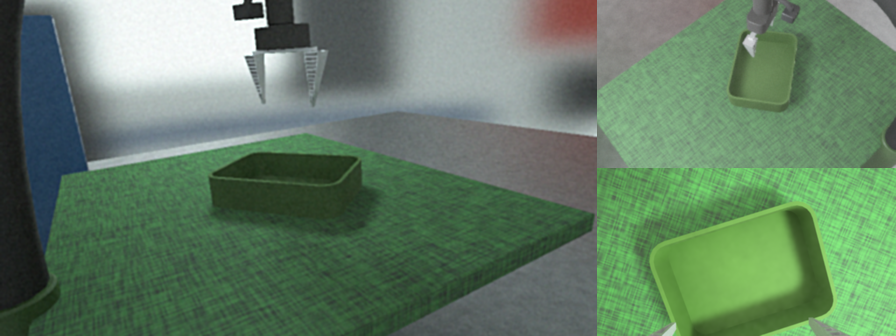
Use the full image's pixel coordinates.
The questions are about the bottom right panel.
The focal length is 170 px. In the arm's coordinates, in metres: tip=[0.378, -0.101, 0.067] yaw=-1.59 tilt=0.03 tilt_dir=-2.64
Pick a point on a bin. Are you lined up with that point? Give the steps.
Bin: pixel (747, 275)
Where the gripper would land: (740, 275)
Error right in the picture ~ 0.012 m
Error up in the picture ~ 0.001 m
Picture right, in the arm's axes = (cos(yaw), sin(yaw)) = (cos(-1.59), sin(-1.59)) = (-0.019, -1.000)
Picture up, in the arm's axes = (-sin(yaw), cos(yaw)) = (1.000, -0.019)
Move = error right * picture right + error up * picture up = 0.012 * (-0.019, -1.000) + 0.001 * (1.000, -0.019) = (0.001, -0.012) m
New position = tip + move = (0.378, -0.101) + (0.001, -0.012) = (0.379, -0.113) m
Length of the move = sqrt(0.001**2 + (-0.012)**2) = 0.012 m
Lined up (within 0.02 m)? 0.012 < 0.02, so yes
